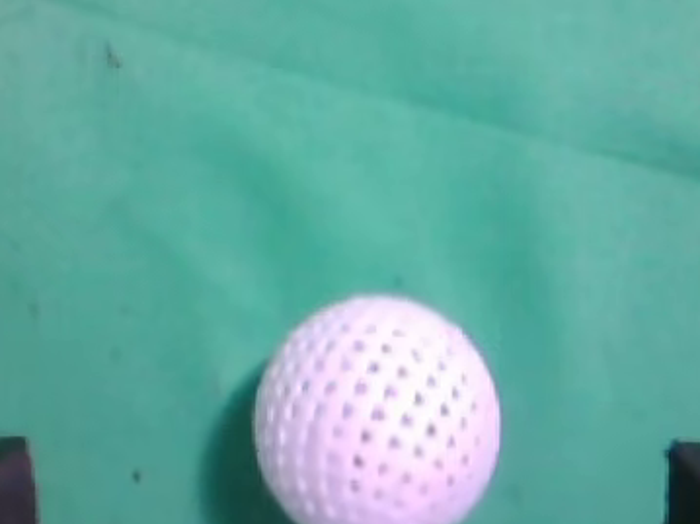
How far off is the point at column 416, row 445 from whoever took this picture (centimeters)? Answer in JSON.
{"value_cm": 14.7}

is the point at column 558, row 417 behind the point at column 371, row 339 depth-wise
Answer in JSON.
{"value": true}

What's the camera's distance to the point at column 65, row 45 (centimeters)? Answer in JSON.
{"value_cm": 18.6}

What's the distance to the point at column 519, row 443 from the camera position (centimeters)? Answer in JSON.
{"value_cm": 18.3}

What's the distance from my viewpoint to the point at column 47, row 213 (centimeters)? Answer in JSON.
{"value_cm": 18.5}

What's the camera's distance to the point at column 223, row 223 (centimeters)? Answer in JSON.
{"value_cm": 18.5}

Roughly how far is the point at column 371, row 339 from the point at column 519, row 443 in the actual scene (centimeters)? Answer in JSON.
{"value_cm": 4.8}

